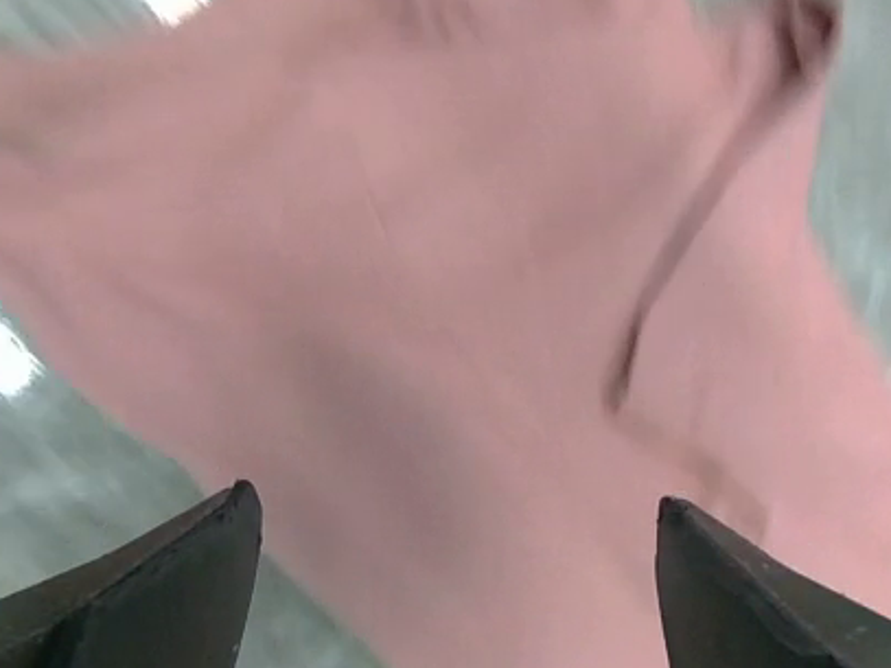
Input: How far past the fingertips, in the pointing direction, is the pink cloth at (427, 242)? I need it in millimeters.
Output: about 125 millimeters
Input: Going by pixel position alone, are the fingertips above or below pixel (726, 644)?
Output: above
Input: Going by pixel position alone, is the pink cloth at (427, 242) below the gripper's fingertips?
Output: no
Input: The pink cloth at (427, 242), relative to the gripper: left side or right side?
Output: left
